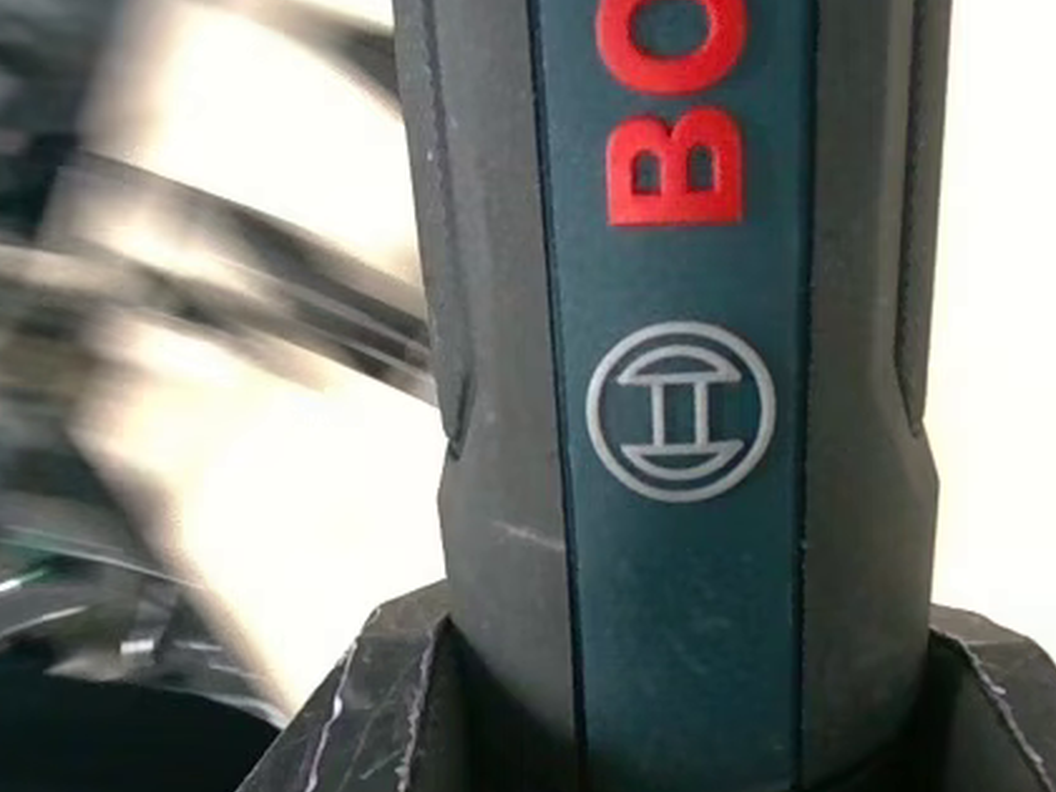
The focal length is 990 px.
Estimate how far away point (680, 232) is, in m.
0.060
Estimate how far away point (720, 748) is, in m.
0.069
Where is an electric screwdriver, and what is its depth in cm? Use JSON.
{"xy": [675, 104], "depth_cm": 5.9}
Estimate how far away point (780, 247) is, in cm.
6.1
